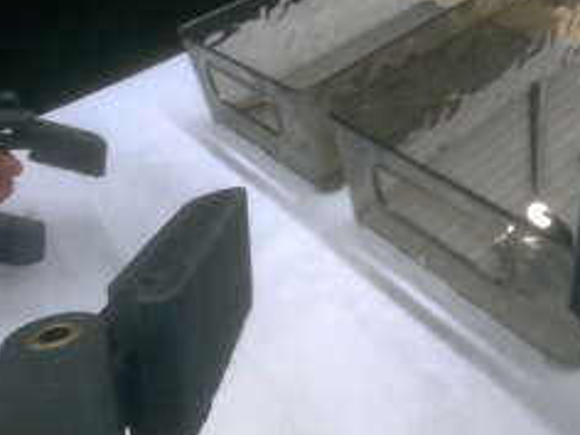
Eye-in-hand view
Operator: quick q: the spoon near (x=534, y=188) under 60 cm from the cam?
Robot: yes
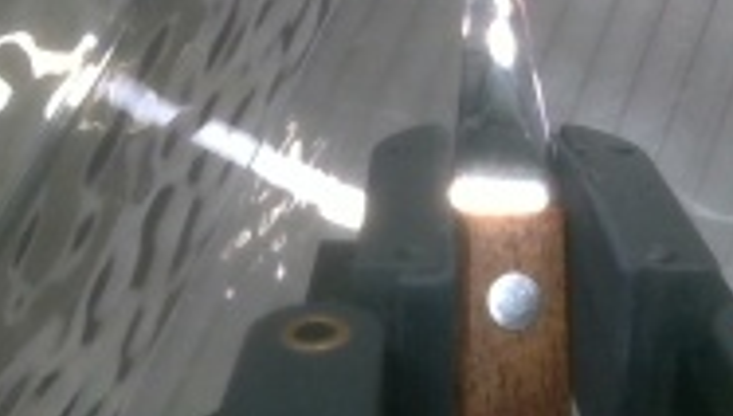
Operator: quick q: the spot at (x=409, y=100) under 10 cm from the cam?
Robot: no
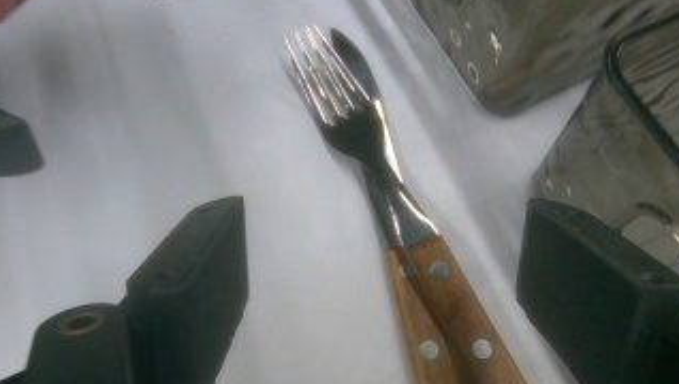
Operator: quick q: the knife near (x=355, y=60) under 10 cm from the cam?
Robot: no
